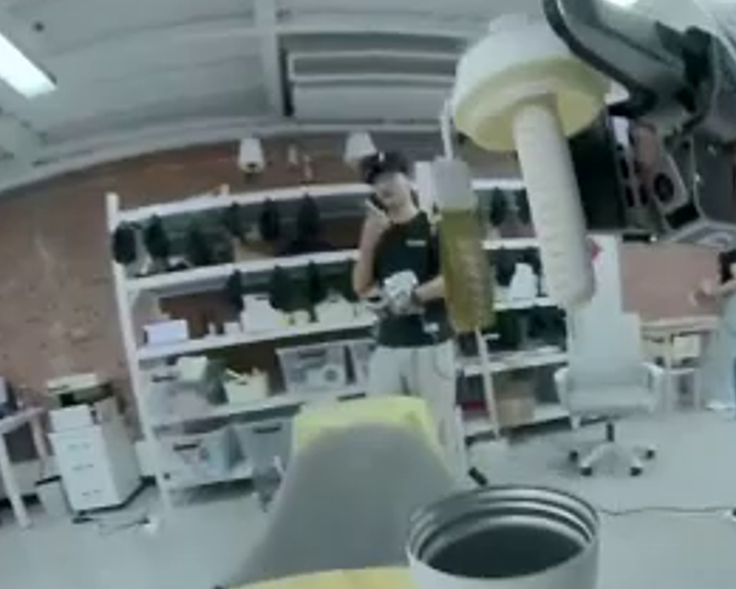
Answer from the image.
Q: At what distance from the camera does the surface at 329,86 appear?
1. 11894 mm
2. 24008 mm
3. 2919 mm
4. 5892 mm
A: 3
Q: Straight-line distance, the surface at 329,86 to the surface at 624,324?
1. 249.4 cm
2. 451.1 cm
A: 1
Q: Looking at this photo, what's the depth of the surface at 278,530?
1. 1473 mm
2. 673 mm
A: 2
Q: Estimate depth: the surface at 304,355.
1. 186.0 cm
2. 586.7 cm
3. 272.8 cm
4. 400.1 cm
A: 3
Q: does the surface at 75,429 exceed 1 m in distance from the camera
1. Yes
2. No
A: 1
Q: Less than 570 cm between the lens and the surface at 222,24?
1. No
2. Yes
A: 2
